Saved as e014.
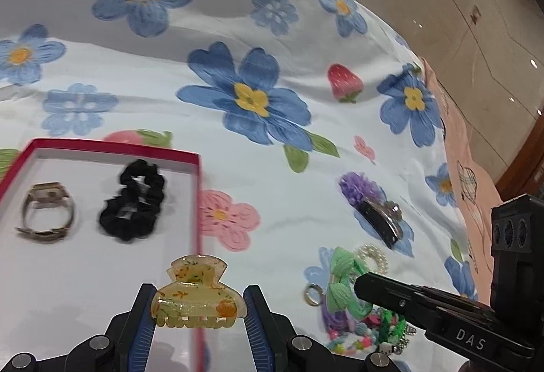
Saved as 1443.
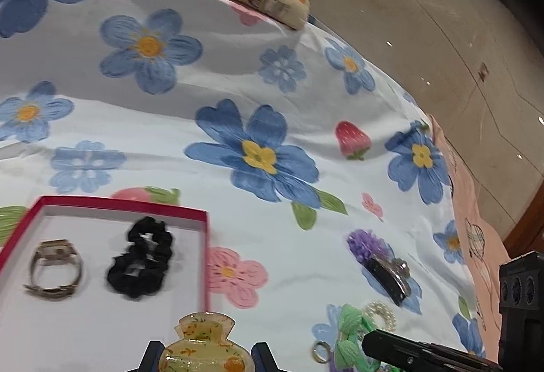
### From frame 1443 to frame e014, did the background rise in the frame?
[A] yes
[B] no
A

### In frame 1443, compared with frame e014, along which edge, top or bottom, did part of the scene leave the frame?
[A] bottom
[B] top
A

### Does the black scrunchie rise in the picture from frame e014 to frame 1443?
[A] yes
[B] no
B

